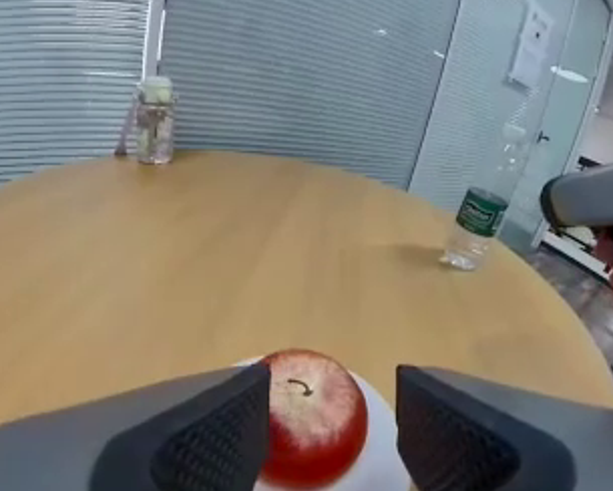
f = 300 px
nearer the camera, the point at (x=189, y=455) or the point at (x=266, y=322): point at (x=189, y=455)
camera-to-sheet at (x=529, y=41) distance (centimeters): 121
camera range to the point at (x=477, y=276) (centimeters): 42
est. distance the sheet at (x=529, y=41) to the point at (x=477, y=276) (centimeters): 172
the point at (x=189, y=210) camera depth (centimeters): 45
